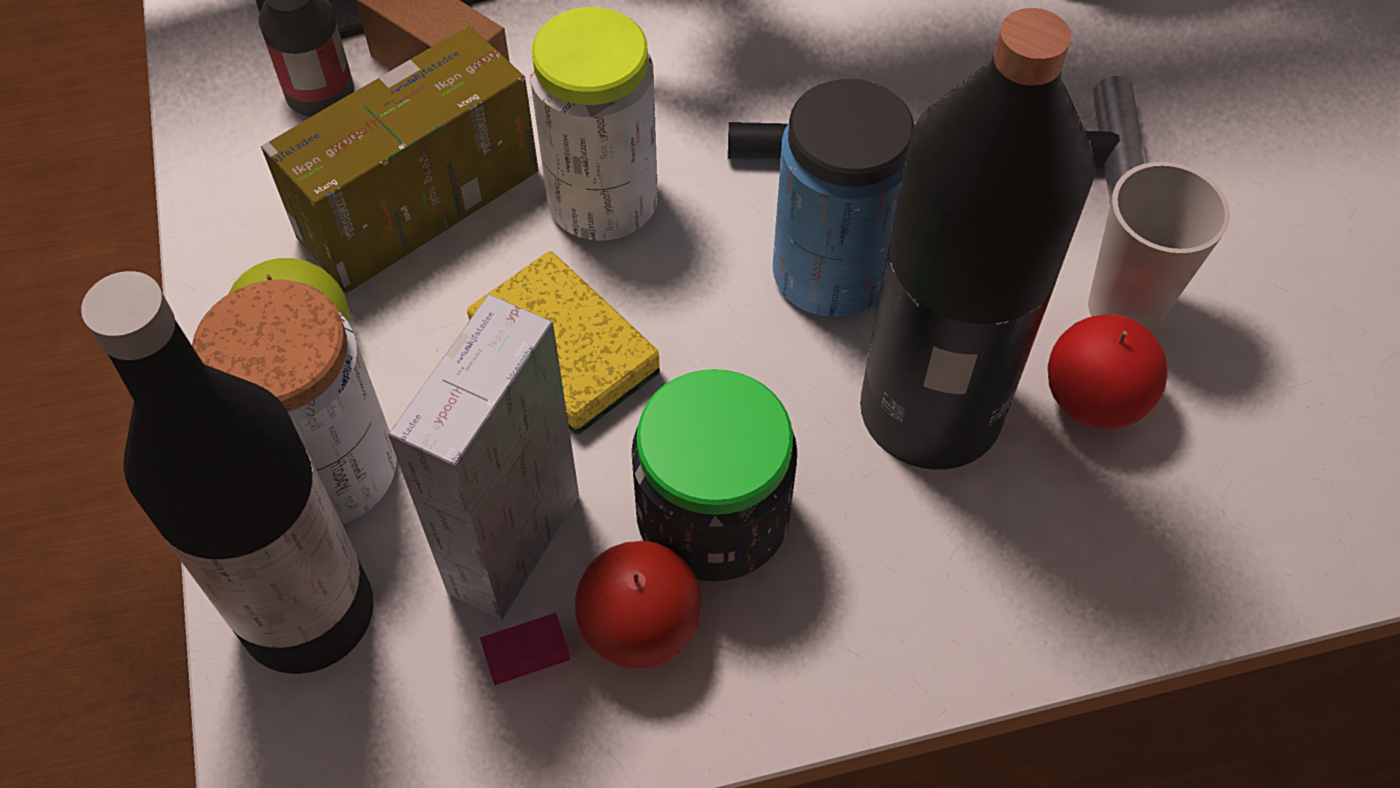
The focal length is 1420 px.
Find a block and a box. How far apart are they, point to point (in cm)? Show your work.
Block: pixel (525, 648), depth ≈ 77.0 cm
Box: pixel (405, 157), depth ≈ 86.4 cm
Gap in the image plane ≈ 29.3 cm
Depth gap = 86.4 − 77.0 = 9.4 cm
Distance = √(gap in the image plane² + depth gap²) = √(29.3² + 9.4²) = 30.8 cm
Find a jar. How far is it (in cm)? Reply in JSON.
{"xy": [839, 195], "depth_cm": 79.9}
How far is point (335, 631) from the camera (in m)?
0.760
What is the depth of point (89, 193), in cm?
181.2
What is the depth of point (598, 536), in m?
0.826
